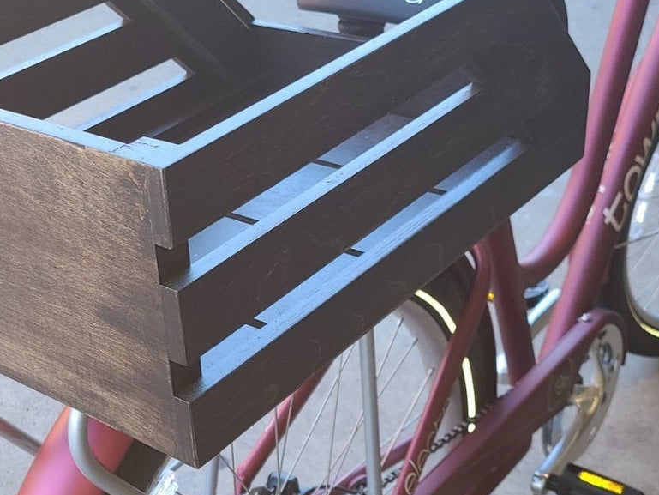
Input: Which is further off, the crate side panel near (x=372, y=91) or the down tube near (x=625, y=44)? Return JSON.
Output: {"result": "down tube"}
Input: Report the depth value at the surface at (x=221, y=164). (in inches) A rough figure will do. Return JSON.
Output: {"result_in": 42}
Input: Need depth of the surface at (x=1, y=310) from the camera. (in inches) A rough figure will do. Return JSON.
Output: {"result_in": 45}
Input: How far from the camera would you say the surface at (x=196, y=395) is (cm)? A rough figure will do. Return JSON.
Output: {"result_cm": 110}
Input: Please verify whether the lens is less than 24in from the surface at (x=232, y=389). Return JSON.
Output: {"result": false}
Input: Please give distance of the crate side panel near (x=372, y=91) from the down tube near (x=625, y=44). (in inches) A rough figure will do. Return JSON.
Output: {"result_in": 22}
